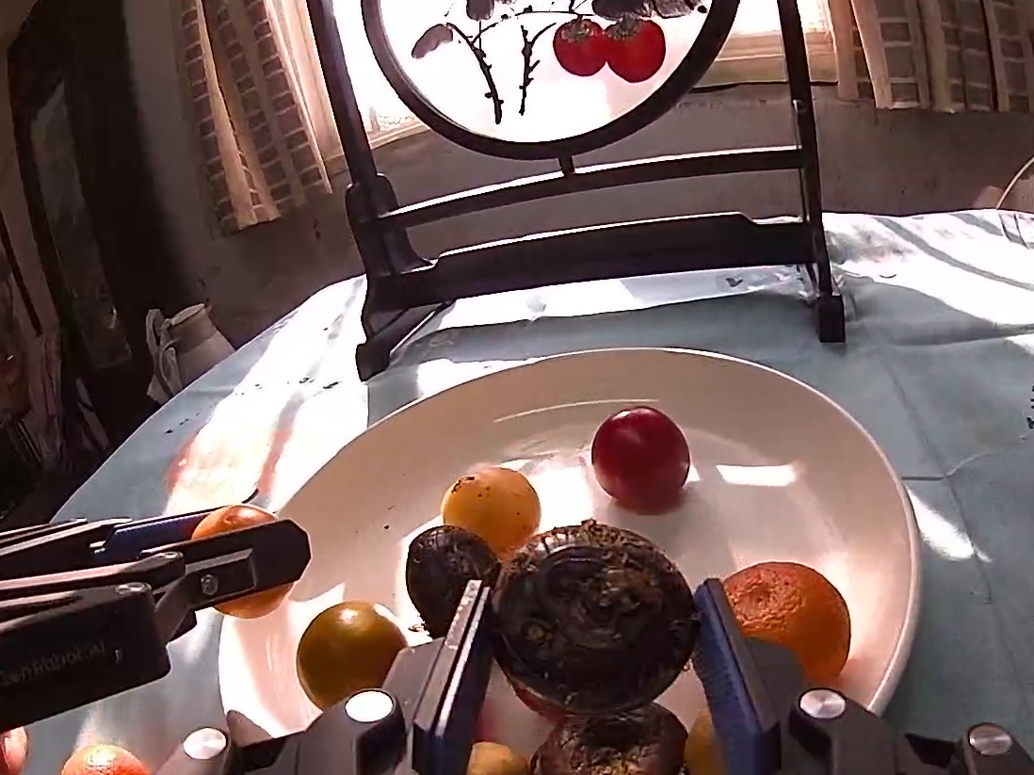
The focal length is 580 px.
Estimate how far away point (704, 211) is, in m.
0.912
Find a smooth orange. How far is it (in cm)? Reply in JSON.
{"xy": [792, 606], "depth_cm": 14.0}
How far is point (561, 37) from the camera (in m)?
0.326
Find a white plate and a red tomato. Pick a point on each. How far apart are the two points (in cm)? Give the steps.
White plate: at (786, 478), depth ≈ 23.2 cm
Red tomato: at (640, 453), depth ≈ 22.5 cm
Gap in the image plane ≈ 6.3 cm
Depth gap = 23.2 - 22.5 = 0.7 cm
Distance = √(gap in the image plane² + depth gap²) = √(6.3² + 0.7²) = 6.3 cm
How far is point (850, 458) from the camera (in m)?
0.207
